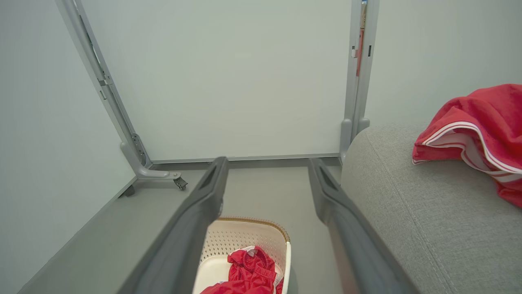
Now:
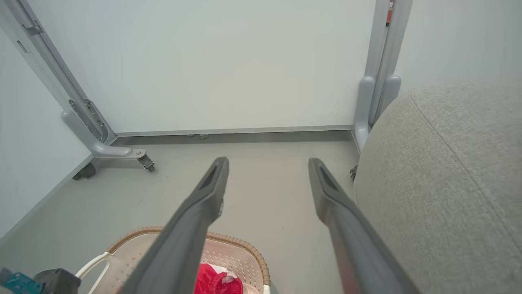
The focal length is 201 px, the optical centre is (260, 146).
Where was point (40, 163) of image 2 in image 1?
[102, 181]
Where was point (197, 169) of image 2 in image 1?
hidden
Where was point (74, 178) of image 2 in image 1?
[120, 196]
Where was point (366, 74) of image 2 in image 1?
[345, 117]
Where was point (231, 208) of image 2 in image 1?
[251, 214]
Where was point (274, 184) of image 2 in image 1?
[283, 197]
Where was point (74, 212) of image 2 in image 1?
[120, 223]
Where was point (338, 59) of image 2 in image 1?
[325, 107]
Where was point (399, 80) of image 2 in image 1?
[368, 121]
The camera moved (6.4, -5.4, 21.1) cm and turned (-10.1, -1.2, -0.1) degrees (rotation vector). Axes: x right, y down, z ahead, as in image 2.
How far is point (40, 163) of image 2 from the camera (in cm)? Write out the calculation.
In image 1: (102, 181)
Lens distortion: too large to triangulate
Depth ≈ 55.8 cm
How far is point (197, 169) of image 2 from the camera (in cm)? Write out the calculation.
In image 1: hidden, so can't triangulate
Depth ≈ 70.2 cm
